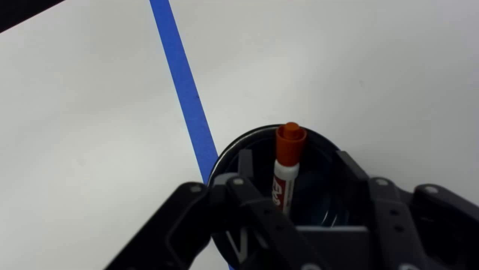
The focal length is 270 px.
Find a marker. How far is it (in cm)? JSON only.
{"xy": [290, 132], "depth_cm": 16.9}
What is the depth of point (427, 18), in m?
0.271
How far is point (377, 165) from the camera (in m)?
0.257
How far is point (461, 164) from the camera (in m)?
0.242
